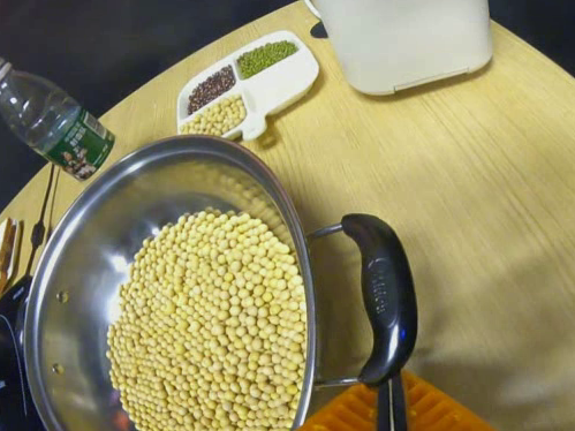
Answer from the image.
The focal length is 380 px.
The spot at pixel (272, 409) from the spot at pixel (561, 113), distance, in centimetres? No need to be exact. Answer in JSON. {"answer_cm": 28}
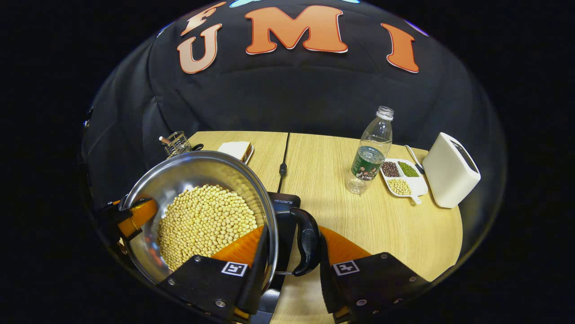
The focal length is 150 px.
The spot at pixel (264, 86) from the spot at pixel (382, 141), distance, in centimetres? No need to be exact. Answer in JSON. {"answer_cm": 46}
